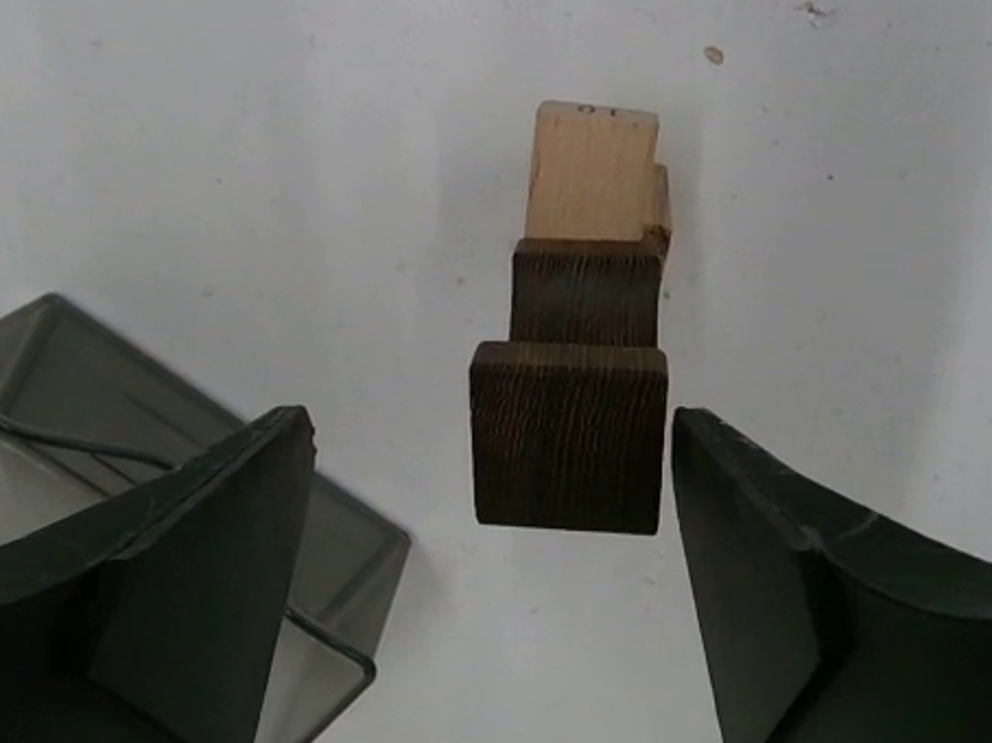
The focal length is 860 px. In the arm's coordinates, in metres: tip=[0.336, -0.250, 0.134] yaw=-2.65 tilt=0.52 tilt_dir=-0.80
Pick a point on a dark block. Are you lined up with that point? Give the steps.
Dark block: pixel (564, 418)
Spot straight below the gripper: (486, 426)
Offset right in the picture ≈ 0.015 m
Offset up in the picture ≈ 0.011 m
Picture right, in the arm's axes = (cos(yaw), sin(yaw)) = (cos(-2.65), sin(-2.65)) = (-0.882, -0.472)
Picture up, in the arm's axes = (-sin(yaw), cos(yaw)) = (0.472, -0.882)
Move = offset right × picture right + offset up × picture up = 0.015 × (-0.882, -0.472) + 0.011 × (0.472, -0.882) = (-0.008, -0.017) m
Goal = tip + move = (0.336, -0.250) + (-0.008, -0.017) = (0.328, -0.267) m
Distance to move = √((-0.008)² + (-0.017)²) = 0.019 m
Lined up (within 0.02 m)? 0.019 < 0.02, so yes
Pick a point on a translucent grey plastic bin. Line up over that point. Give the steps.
Translucent grey plastic bin: pixel (40, 418)
Spot straight below the gripper: (486, 426)
Offset right in the picture ≈ -0.147 m
Offset up in the picture ≈ -0.044 m
Picture right, in the arm's axes = (cos(yaw), sin(yaw)) = (cos(-2.65), sin(-2.65)) = (-0.882, -0.472)
Picture up, in the arm's axes = (-sin(yaw), cos(yaw)) = (0.472, -0.882)
Move = offset right × picture right + offset up × picture up = -0.147 × (-0.882, -0.472) + (-0.044) × (0.472, -0.882) = (0.109, 0.108) m
Goal = tip + move = (0.336, -0.250) + (0.109, 0.108) = (0.445, -0.142) m
Distance to move = √(0.109² + 0.108²) = 0.153 m
Lined up already (within 0.02 m)? 0.153 ≥ 0.02, so no
